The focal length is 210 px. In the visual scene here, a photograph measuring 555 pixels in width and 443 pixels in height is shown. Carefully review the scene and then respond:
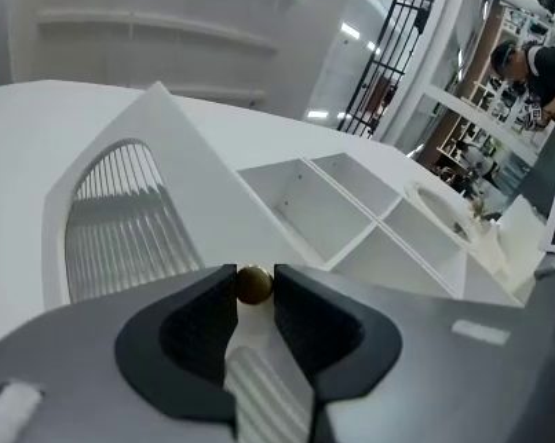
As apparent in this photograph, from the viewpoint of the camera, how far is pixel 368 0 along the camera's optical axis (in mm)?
3130

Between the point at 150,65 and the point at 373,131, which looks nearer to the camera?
the point at 150,65

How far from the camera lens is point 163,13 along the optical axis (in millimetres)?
1991

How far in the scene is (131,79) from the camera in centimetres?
257.0

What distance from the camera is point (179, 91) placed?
3.334 m

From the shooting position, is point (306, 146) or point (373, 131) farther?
point (373, 131)

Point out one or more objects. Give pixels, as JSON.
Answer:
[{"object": "small round brass knob", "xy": [252, 286]}]

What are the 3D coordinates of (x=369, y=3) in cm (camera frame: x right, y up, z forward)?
(258.3, 518.5, 321.6)

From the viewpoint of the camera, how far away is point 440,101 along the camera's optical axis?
2678 millimetres

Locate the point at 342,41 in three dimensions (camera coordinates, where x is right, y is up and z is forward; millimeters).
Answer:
(1790, 4327, 3877)

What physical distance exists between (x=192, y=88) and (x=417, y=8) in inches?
184.55

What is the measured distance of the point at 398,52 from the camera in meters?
3.045

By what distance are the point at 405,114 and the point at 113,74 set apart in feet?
17.547

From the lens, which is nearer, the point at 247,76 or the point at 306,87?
the point at 247,76

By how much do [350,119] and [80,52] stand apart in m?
5.449

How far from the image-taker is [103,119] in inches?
29.65

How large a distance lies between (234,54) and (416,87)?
3.623 meters

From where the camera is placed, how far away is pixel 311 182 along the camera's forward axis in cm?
67.0
